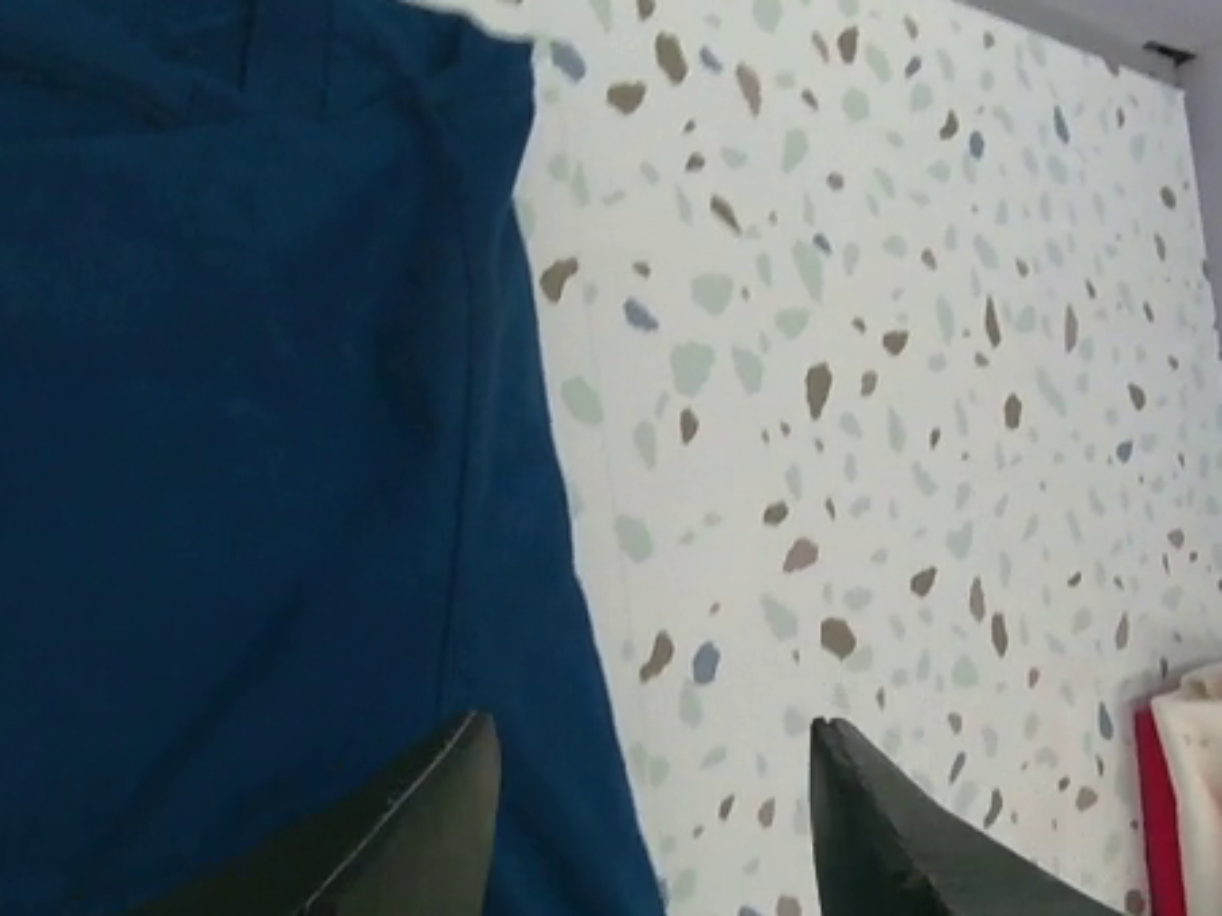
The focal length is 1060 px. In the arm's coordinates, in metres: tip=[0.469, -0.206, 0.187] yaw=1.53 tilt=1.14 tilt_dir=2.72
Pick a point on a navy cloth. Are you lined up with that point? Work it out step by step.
Navy cloth: pixel (193, 486)
Going straight down, the gripper lands at: (266, 732)
Gap right in the image ≈ -0.023 m
Gap up in the image ≈ 0.063 m
Image right, in the arm's axes = (cos(yaw), sin(yaw)) = (cos(1.53), sin(1.53)) = (0.041, 0.999)
Image up, in the arm's axes = (-sin(yaw), cos(yaw)) = (-0.999, 0.041)
Move = gap right · image right + gap up · image up = -0.023 · (0.041, 0.999) + 0.063 · (-0.999, 0.041) = (-0.064, -0.020) m
New position = tip + move = (0.469, -0.206) + (-0.064, -0.020) = (0.405, -0.226) m
Length of the move = √((-0.064)² + (-0.020)²) = 0.067 m
Lined up (within 0.02 m)? 0.067 ≥ 0.02, so no
